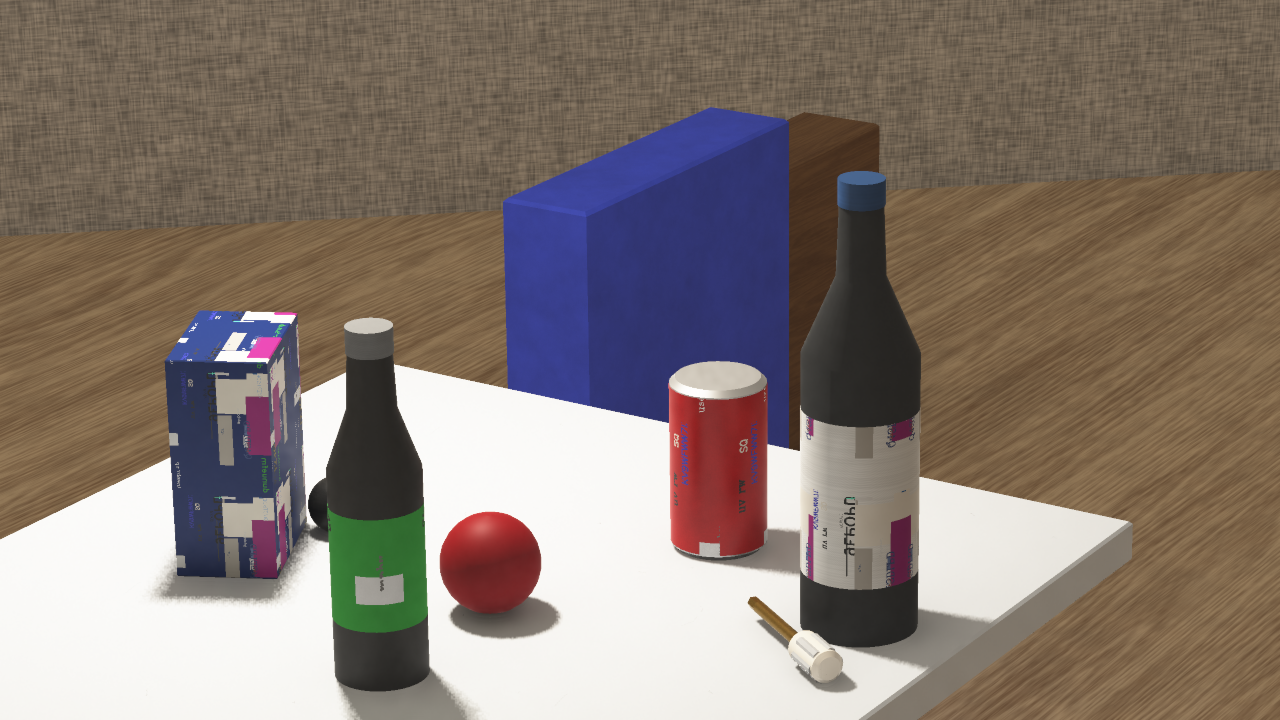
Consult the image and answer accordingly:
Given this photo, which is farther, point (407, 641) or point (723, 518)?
point (723, 518)

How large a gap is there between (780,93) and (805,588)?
3.639 metres

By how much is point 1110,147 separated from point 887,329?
3.827 meters

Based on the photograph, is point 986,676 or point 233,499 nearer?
point 233,499

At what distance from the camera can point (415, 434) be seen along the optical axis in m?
2.786

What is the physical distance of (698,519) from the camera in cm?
254.0

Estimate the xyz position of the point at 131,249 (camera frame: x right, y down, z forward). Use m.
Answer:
(-0.787, -0.171, 5.855)

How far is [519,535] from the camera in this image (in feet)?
8.028

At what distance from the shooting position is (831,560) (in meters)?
2.398

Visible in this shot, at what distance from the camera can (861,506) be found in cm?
238.0

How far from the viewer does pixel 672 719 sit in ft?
7.596

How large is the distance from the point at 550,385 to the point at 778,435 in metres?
0.420

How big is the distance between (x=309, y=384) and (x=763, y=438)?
2782mm

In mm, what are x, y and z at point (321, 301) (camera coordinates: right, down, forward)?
(-472, -87, 5606)

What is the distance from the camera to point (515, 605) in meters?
2.458

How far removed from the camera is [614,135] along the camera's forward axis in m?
6.004

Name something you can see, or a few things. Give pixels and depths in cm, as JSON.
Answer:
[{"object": "can", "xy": [718, 460], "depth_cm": 252.3}, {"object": "box", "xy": [236, 444], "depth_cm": 250.1}]

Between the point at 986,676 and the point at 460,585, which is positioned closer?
the point at 460,585
